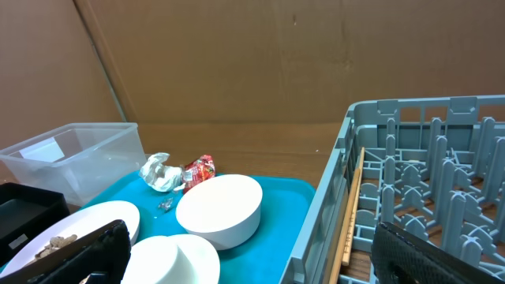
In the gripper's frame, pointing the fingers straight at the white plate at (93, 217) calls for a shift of 11 inches to the left and 9 inches down.
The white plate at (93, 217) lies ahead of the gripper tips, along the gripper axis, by 11 inches.
